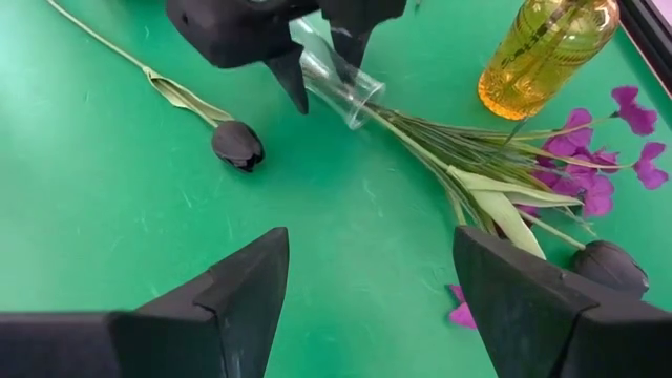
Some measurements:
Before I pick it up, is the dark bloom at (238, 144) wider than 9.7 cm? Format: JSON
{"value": false}
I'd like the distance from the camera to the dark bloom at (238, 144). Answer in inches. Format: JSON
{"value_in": 10.6}
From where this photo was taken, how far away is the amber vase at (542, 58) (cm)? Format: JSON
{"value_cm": 25.4}
